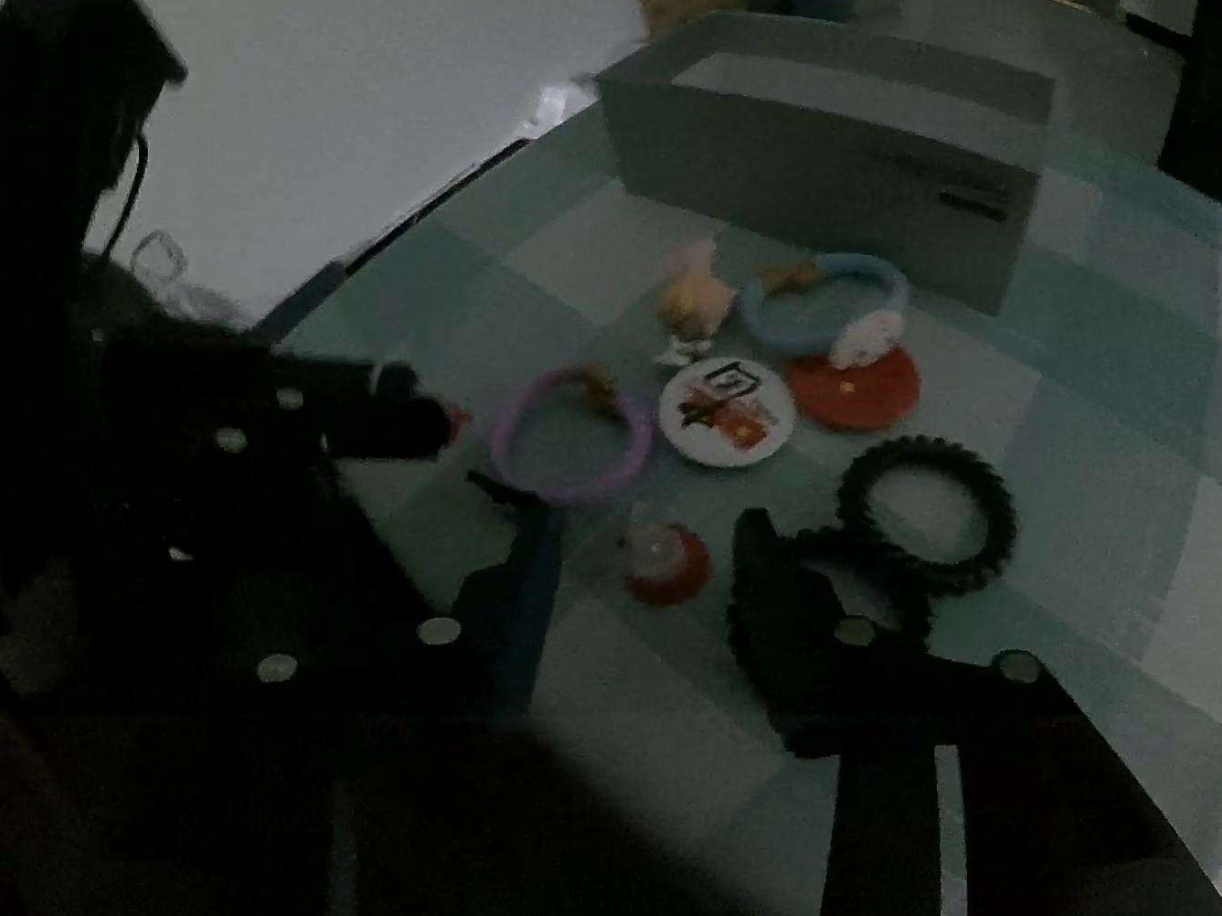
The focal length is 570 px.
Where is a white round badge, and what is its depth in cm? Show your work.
Position in the image: (727, 411)
Edge pixels: (658, 412), (794, 412)
Size in the image = 794 − 658 = 136 px
Physical size ≈ 4.1 cm
Distance = focal length × physical size / size in the image = 570 × 4.1 / 136 = 17.2 cm
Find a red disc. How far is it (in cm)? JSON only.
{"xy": [875, 395], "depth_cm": 15.8}
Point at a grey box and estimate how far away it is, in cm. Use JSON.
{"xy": [819, 135], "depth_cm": 16.9}
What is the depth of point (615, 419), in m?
0.178
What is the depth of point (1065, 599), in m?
0.111
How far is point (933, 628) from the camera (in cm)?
11.8
